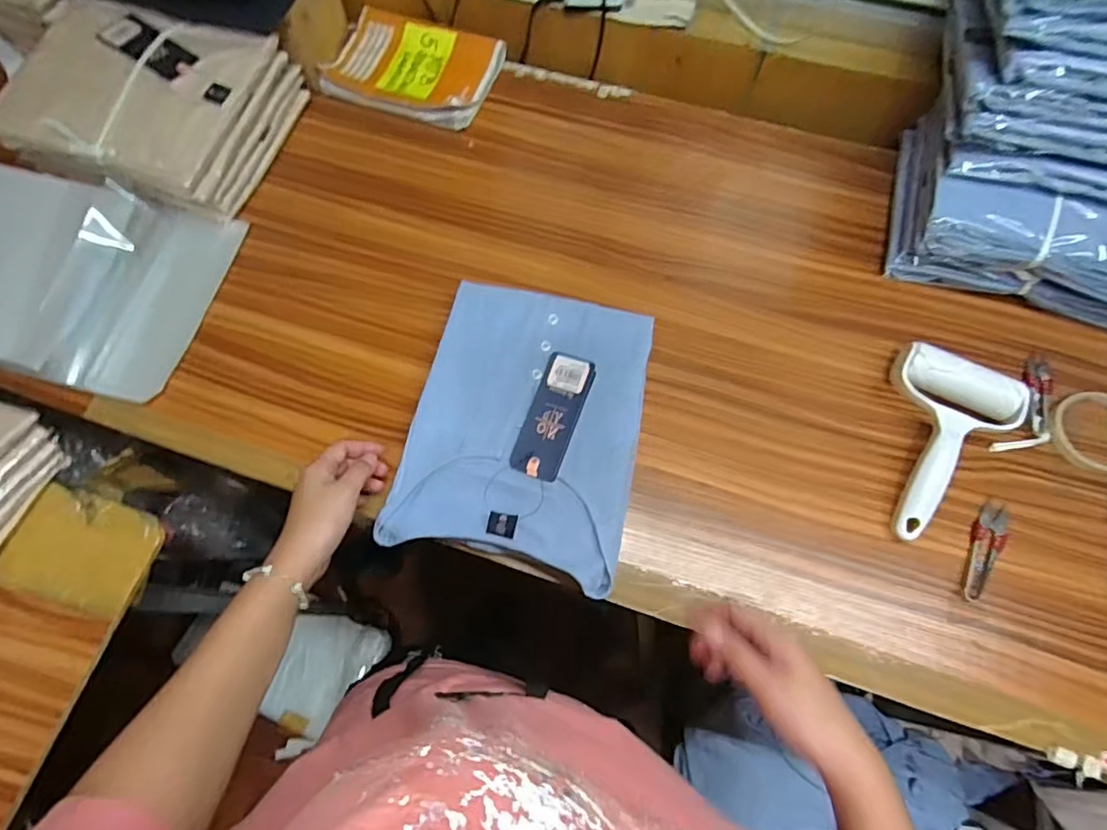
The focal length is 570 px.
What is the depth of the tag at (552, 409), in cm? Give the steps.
Opposite edges: (575, 357), (529, 477)
Physical size ≈ 12.2 cm
Size in pixels = √((575 − 529)² + (477 − 357)²) = 129 px
Distance from the camera = focal length × physical size ÷ size in pixels = 570 × 12.2 ÷ 129 = 53.9 cm
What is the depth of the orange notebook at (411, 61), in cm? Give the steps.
Opposite edges: (341, 49), (491, 90)
Physical size ≈ 20.1 cm
Size in pixels = √((491 − 341)² + (90 − 49)²) = 156 px
Distance from the camera = focal length × physical size ÷ size in pixels = 570 × 20.1 ÷ 156 = 73.4 cm
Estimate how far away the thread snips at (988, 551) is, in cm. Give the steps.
Opposite edges: (995, 501), (975, 601)
Physical size ≈ 9.3 cm
Size in pixels = √((995 − 975)² + (601 − 501)²) = 102 px
Distance from the camera = focal length × physical size ÷ size in pixels = 570 × 9.3 ÷ 102 = 52.0 cm
